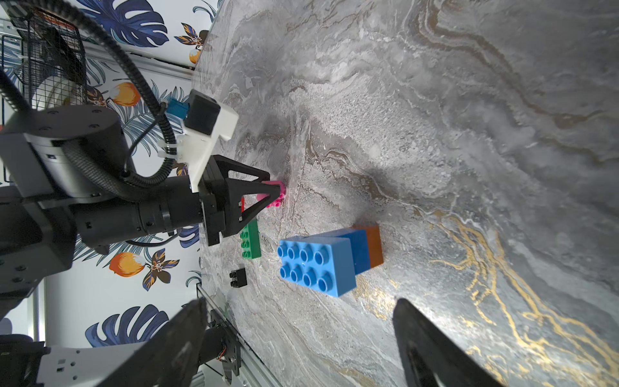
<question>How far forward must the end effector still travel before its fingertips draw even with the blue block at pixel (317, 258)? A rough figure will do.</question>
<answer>5 centimeters.</answer>
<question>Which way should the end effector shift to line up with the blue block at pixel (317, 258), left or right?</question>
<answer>Right.</answer>
